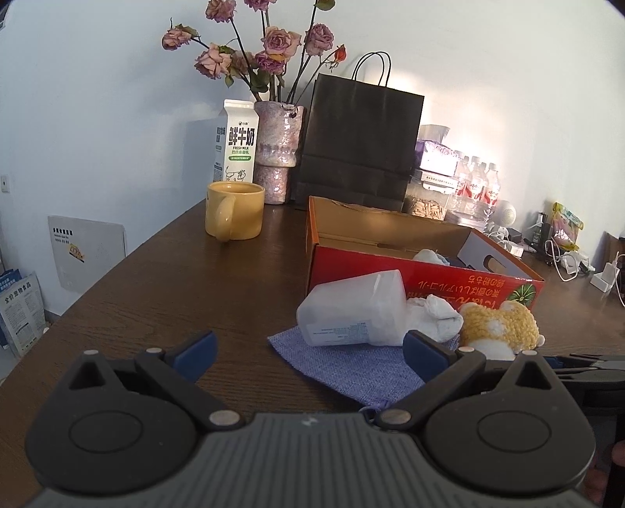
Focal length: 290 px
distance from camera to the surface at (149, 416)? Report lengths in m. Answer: About 0.053 metres
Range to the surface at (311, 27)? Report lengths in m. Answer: About 0.441 metres
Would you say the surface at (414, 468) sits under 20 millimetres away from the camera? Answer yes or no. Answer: No
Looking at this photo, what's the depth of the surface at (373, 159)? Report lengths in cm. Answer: About 62.8 centimetres
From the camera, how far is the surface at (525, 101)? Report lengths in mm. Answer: About 622 millimetres
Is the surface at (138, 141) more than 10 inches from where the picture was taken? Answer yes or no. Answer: Yes
